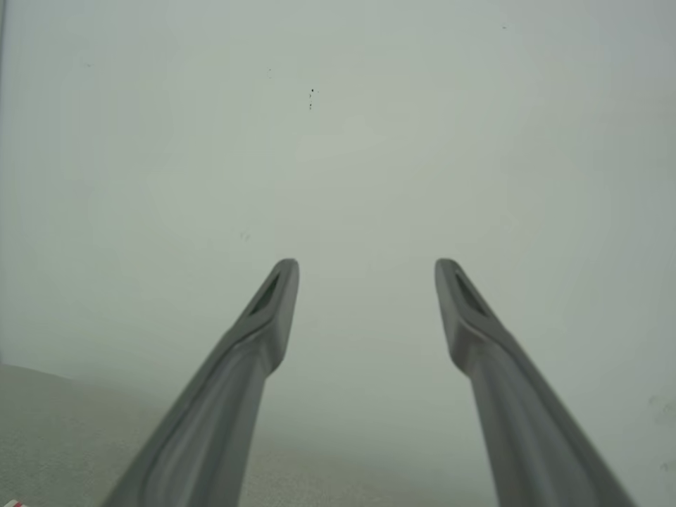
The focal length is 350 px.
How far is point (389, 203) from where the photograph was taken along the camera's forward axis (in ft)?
1.87

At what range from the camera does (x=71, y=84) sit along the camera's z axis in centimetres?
73.7

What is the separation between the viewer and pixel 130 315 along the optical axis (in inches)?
28.47

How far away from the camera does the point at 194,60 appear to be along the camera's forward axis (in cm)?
65.7

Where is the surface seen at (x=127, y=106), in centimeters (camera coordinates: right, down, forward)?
(-42.1, -29.5, 70.1)

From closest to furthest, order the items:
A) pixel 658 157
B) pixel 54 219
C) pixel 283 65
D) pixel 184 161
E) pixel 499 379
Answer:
1. pixel 499 379
2. pixel 658 157
3. pixel 283 65
4. pixel 184 161
5. pixel 54 219

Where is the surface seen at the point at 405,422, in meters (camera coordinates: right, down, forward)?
(0.116, 0.288, 0.576)

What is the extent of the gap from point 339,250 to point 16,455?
18.56 inches

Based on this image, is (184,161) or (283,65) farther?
(184,161)

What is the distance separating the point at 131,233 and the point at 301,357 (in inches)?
16.87

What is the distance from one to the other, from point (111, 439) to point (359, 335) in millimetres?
364

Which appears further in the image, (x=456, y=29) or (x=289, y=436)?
(x=289, y=436)

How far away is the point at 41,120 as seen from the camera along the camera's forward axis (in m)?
0.77

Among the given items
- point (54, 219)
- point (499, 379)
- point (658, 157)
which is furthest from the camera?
point (54, 219)

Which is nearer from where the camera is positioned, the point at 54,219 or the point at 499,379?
the point at 499,379

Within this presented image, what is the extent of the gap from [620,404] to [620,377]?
0.04 m

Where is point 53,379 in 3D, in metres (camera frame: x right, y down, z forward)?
(-0.454, 0.201, 0.562)

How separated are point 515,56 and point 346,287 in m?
0.46

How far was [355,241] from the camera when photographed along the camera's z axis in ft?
1.93

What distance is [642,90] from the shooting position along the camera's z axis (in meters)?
0.46

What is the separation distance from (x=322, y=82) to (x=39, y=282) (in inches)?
30.11

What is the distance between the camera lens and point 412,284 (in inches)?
22.19

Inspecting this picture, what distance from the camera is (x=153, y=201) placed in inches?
27.34
